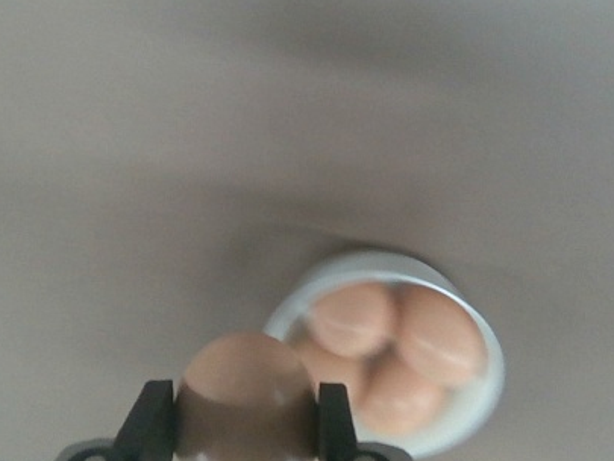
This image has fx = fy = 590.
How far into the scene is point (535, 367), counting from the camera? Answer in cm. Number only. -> 35.4
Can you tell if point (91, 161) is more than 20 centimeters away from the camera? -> Yes
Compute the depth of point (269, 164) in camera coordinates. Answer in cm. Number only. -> 30.9
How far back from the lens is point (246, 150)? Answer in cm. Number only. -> 30.6
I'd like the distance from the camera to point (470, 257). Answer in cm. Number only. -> 32.5
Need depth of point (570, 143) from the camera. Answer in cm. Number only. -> 29.3
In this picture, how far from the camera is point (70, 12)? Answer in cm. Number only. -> 28.1
